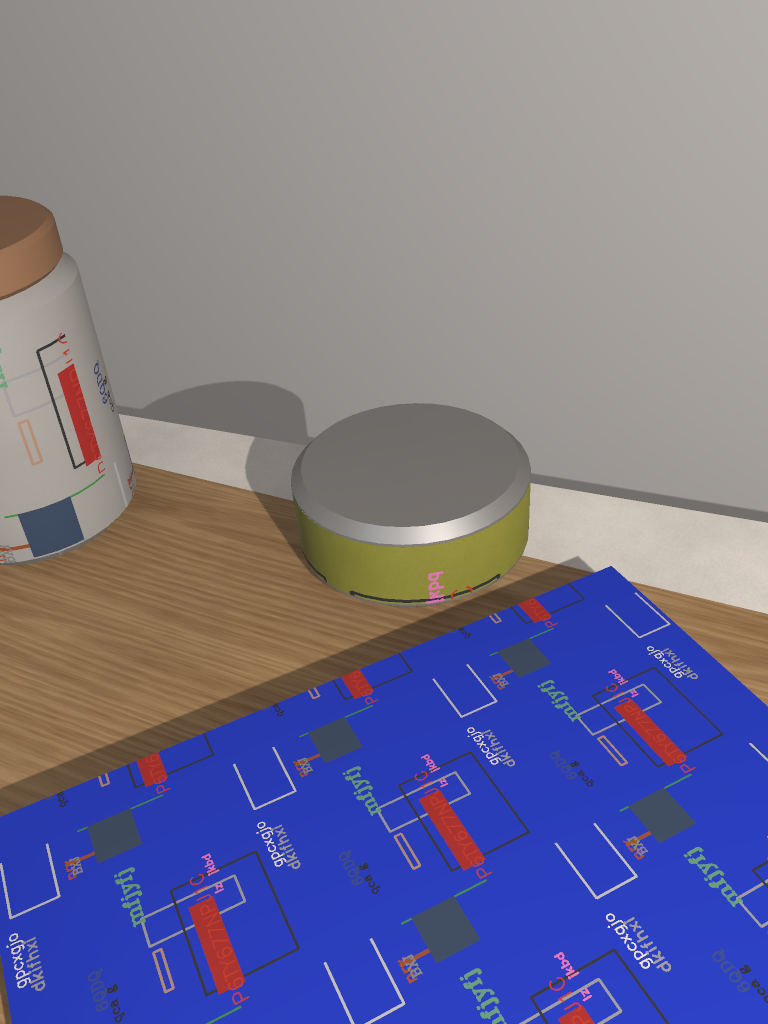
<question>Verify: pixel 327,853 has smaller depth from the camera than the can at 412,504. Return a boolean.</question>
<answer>true</answer>
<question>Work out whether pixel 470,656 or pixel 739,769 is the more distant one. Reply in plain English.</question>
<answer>That's pixel 470,656.</answer>
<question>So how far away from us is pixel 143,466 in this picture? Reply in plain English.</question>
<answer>The camera is 400 millimetres from pixel 143,466.</answer>
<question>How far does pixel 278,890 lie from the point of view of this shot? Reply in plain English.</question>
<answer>It's roughly 226 millimetres from the lens.</answer>
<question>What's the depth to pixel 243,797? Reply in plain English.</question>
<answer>The depth is 248 millimetres.</answer>
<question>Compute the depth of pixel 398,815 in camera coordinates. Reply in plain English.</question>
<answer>I'd estimate 240 millimetres.</answer>
